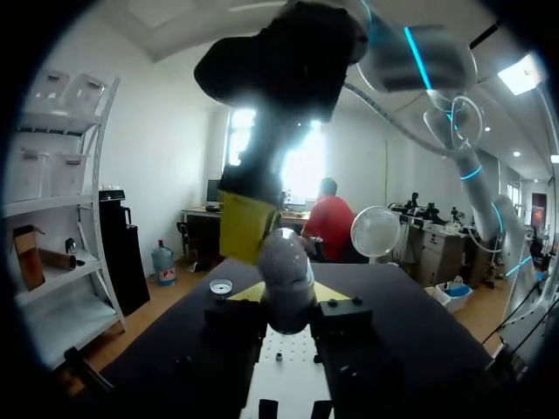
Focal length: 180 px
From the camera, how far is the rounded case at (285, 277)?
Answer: 0.3 feet
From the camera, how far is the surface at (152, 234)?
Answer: 5.7 feet
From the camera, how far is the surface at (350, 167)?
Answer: 8.7 feet
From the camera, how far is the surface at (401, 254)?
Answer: 6.7 feet
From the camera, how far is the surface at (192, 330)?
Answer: 0.9 feet
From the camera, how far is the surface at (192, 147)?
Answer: 7.7 feet
